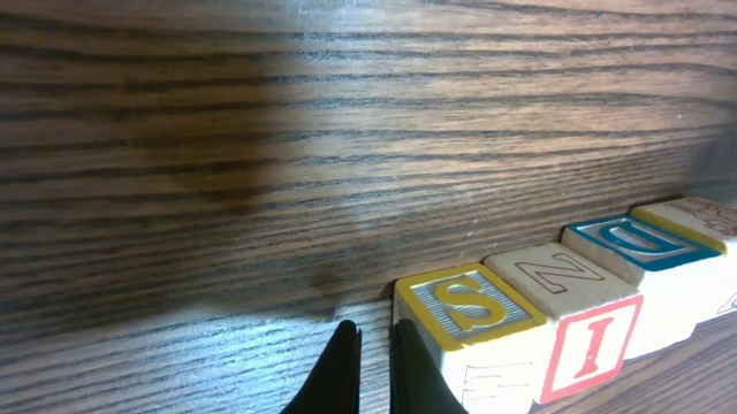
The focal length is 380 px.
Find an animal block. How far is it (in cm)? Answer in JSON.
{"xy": [590, 304], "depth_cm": 9.1}
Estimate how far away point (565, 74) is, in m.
0.099
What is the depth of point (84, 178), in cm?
7.0
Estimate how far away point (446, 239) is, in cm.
10.6
